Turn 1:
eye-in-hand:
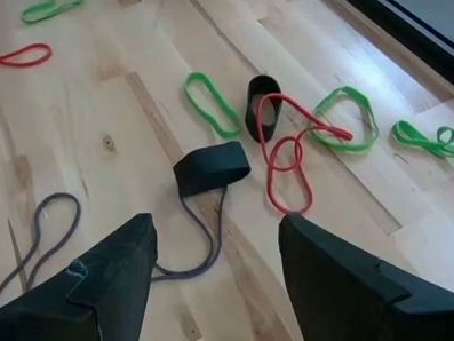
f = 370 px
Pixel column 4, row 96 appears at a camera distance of 298 mm.
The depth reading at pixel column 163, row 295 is 215 mm.
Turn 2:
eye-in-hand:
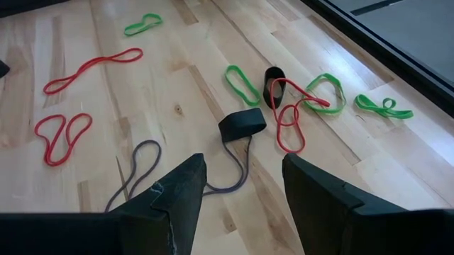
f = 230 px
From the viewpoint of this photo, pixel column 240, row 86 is 300 mm away.
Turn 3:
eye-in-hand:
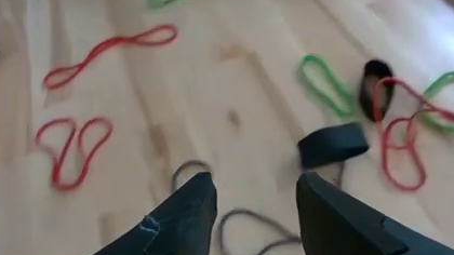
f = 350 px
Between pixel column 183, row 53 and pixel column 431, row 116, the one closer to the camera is pixel column 431, row 116.
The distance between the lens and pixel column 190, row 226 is 71 mm.
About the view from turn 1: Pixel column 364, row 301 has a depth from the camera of 69 mm.
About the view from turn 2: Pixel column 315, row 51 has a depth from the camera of 328 mm.
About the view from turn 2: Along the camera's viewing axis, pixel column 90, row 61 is 342 mm out.
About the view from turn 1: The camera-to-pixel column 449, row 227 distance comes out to 250 mm.
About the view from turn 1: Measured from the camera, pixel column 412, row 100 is 310 mm away.
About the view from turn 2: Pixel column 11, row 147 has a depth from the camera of 265 mm.
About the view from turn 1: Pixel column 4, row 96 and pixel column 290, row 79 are 243 mm apart.
